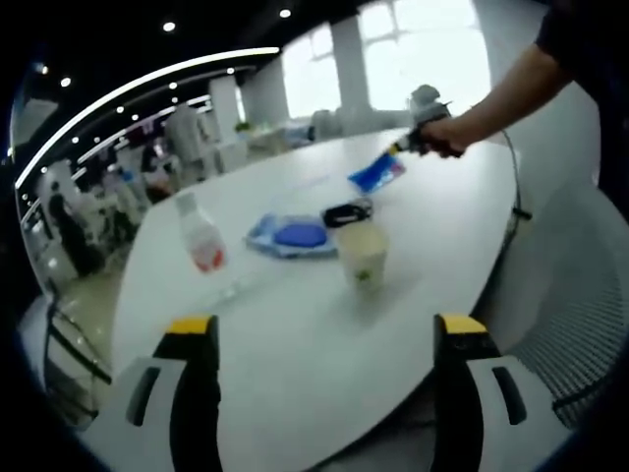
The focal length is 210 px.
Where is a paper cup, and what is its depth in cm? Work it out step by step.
Position in the image: (361, 241)
Endpoints: (358, 222), (372, 290)
Size in the image = √((372 − 358)² + (290 − 222)²) = 69 px
Real size ≈ 9.7 cm
Distance from the camera = focal length × real size ÷ size in the image = 210 × 9.7 ÷ 69 = 29.5 cm
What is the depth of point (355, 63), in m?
2.36
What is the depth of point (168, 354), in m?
0.06
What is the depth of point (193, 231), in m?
0.24
